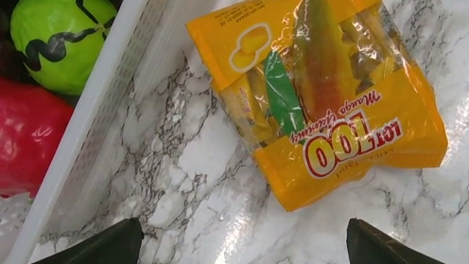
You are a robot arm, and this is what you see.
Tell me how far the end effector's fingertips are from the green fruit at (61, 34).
19.8cm

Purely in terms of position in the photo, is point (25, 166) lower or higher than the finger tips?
Higher

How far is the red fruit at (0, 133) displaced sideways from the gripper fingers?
Left 17.0cm

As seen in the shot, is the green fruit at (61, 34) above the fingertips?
Yes

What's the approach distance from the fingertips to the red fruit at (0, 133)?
10.5cm

